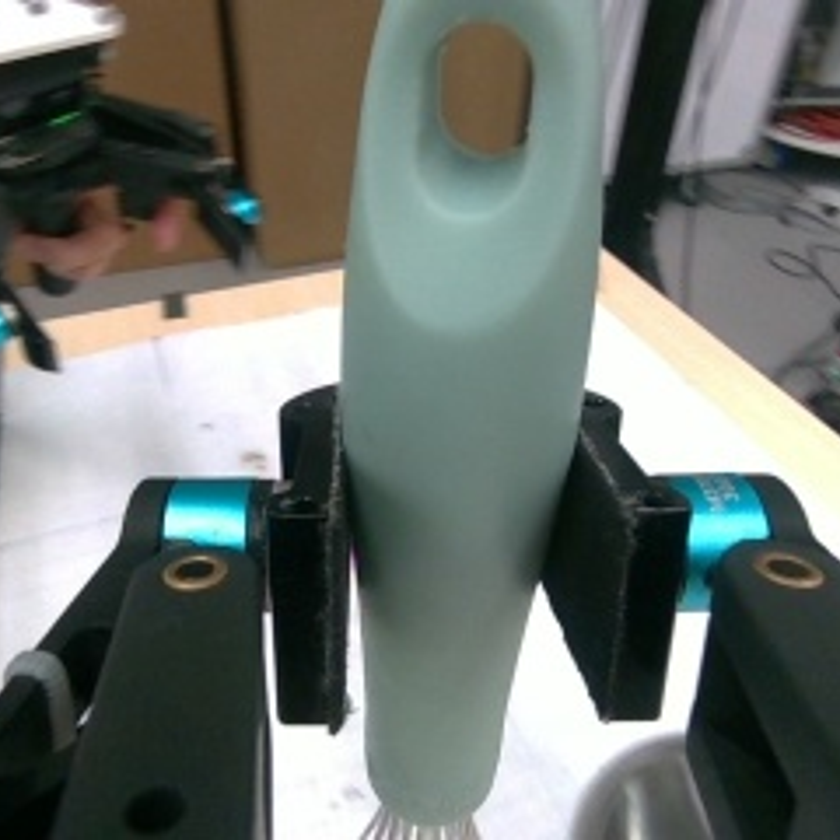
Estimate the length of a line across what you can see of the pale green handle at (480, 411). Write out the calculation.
True span ~ 2.5 cm
Opposite edges: (342, 403), (576, 417)
Span in pixels = sqrt((576 - 342)**2 + (417 - 403)**2) = 234 px
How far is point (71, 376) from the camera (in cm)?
60.6
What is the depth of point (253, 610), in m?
0.064
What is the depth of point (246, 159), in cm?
190.2
